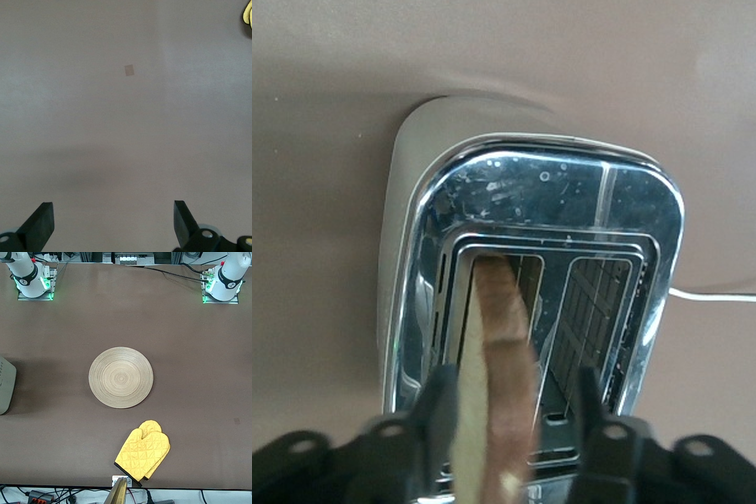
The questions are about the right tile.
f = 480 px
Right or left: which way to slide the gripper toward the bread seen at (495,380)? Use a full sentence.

With respect to the fingers, the bread seen at (495,380) is located on the left.

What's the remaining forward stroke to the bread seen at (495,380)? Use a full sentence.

Ignoring sideways offset, the bread seen at (495,380) is ahead of the fingertips along the tool axis by 2.0 cm.

